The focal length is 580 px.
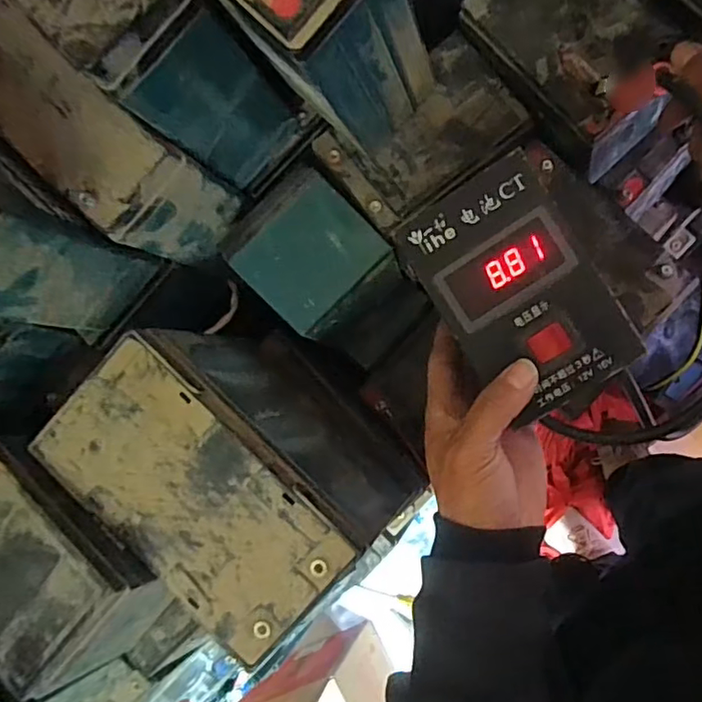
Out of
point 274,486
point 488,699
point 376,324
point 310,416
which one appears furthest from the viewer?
point 376,324

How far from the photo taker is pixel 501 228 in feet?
1.12

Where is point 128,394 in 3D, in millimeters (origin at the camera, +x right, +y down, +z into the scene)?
(-147, 31, 434)

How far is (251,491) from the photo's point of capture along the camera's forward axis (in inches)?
16.04

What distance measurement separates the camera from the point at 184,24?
355 mm

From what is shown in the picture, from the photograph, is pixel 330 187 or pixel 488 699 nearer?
pixel 488 699

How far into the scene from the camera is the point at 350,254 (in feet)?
1.51

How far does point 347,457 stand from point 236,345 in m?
0.14

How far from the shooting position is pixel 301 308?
46.0cm

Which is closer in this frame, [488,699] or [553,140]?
[488,699]

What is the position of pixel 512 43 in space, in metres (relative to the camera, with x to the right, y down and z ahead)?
(0.120, -0.223, 0.417)

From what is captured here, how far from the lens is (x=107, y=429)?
0.44 m

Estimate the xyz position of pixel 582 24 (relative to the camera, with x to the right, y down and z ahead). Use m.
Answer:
(0.167, -0.232, 0.399)

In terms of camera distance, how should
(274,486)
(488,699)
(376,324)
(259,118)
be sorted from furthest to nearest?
1. (376,324)
2. (259,118)
3. (274,486)
4. (488,699)

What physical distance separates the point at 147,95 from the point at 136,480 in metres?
0.25

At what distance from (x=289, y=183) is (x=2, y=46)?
193 mm

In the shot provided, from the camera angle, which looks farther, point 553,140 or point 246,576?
point 553,140

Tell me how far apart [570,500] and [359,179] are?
96.3 cm

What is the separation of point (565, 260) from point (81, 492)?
14.32 inches

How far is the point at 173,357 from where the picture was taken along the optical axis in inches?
17.20

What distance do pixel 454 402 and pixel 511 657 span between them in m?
0.16

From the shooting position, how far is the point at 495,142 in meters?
0.44

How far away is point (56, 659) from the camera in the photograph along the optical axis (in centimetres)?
41.1
